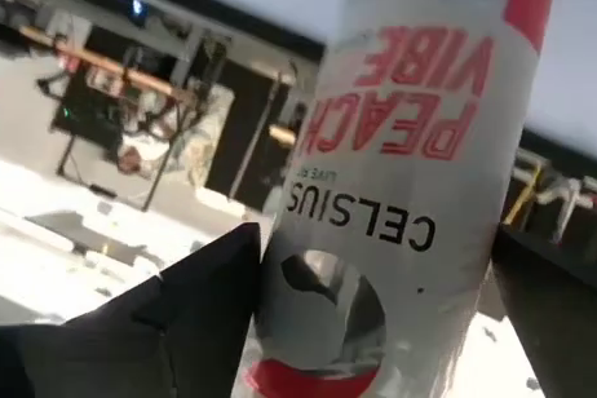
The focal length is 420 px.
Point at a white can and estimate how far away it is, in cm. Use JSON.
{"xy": [399, 176], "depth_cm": 9.2}
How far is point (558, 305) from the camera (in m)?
0.079
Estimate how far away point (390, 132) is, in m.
0.094
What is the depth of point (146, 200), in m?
3.031
